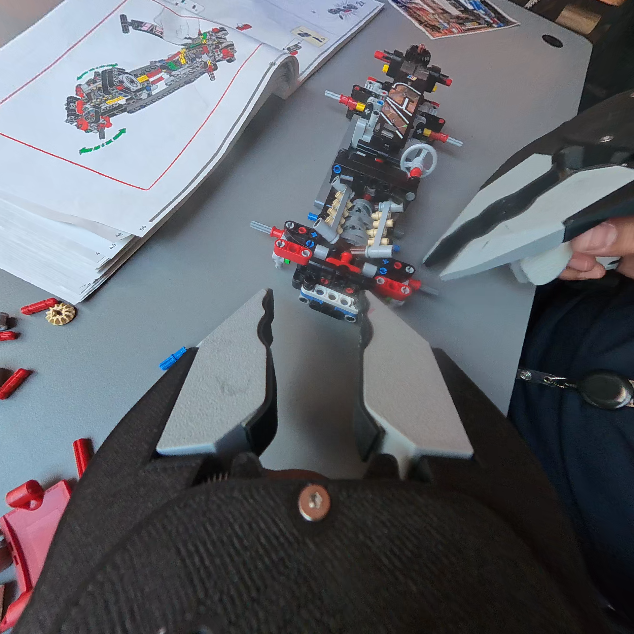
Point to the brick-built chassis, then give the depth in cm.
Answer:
[363,212], 17.3 cm

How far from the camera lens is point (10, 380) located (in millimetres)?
129

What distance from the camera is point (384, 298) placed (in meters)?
0.169

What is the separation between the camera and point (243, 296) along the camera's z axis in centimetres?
17.2

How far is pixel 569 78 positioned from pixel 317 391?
1.842 feet

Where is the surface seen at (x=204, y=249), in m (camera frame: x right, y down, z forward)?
(-0.076, -0.046, 0.180)

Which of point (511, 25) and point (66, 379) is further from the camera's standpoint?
point (511, 25)

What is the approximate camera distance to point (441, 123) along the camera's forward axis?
0.236m

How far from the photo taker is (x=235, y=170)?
211mm

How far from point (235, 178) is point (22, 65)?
18.2 cm

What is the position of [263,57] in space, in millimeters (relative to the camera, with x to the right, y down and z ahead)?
(-44, -213, 218)

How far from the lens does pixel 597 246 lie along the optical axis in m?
0.149

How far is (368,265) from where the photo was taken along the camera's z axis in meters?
0.158

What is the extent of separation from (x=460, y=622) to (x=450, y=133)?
35.6cm

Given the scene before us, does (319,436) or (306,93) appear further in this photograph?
(306,93)

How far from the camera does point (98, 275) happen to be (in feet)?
0.510

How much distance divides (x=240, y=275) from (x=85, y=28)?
259 millimetres

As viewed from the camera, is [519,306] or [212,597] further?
[519,306]
